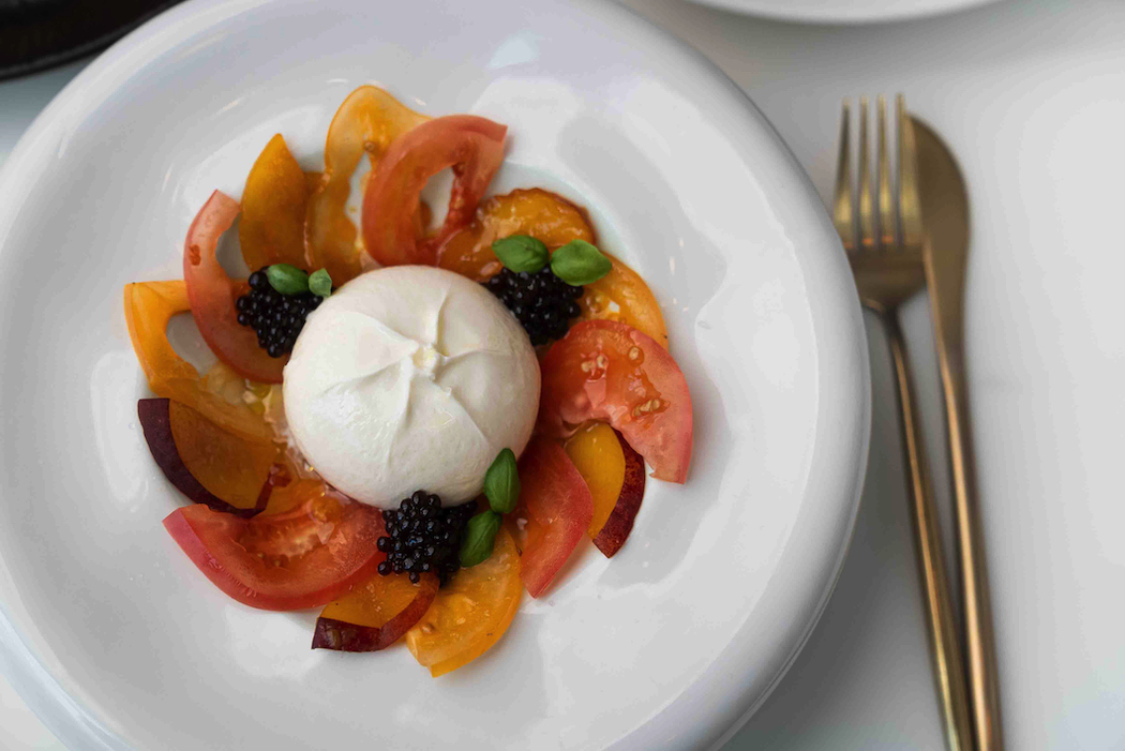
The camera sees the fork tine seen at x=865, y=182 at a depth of 38.9 centimeters.
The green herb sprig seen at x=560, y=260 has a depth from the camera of 33.3 centimeters.
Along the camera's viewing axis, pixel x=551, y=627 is 31.6 centimeters out.
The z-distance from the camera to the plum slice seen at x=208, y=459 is 32.8 centimeters.
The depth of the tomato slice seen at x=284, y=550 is 33.5 centimeters.
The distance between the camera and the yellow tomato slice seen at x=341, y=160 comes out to 34.6 centimeters.
